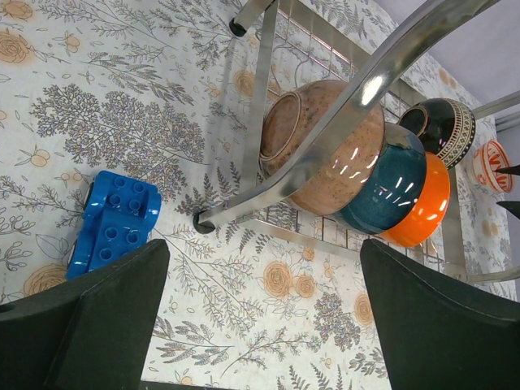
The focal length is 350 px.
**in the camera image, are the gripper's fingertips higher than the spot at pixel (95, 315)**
yep

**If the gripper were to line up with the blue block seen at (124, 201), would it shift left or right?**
left

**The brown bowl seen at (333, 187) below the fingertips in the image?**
nope

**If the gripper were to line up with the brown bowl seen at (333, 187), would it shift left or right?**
right

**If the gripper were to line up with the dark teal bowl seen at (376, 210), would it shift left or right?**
right

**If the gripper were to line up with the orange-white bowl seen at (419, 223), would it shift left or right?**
right

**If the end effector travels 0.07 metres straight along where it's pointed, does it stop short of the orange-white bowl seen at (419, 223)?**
yep

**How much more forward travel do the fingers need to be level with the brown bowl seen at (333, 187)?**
roughly 0.109 metres

